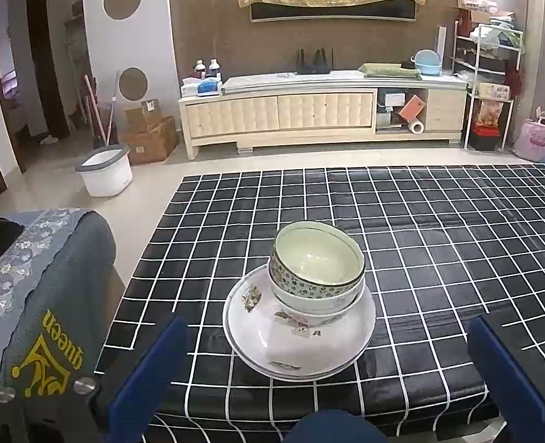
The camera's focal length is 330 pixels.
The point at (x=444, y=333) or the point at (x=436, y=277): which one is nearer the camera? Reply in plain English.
Pretty sure it's the point at (x=444, y=333).
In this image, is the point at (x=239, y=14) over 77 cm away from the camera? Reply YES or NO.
YES
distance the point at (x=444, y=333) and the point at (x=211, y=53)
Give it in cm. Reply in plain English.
Just about 209.6 cm.
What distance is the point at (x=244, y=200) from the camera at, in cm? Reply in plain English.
It's roughly 69.5 cm from the lens.
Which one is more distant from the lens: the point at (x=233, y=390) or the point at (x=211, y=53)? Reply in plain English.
The point at (x=211, y=53) is the more distant one.
